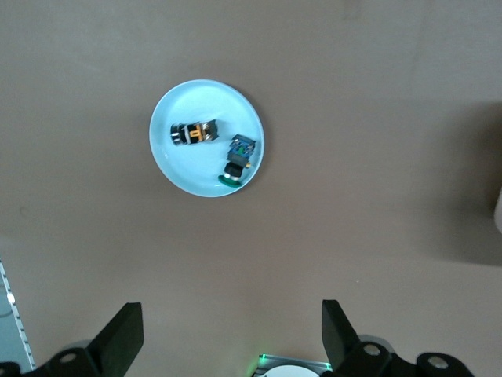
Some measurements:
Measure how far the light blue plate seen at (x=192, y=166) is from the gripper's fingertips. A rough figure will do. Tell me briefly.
Estimated at 373 millimeters.
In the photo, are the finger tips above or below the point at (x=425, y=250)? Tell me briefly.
The finger tips appear below the point at (x=425, y=250) in the photo.
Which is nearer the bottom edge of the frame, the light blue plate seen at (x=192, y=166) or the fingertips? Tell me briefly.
The fingertips are nearer the bottom of the frame than the light blue plate seen at (x=192, y=166).
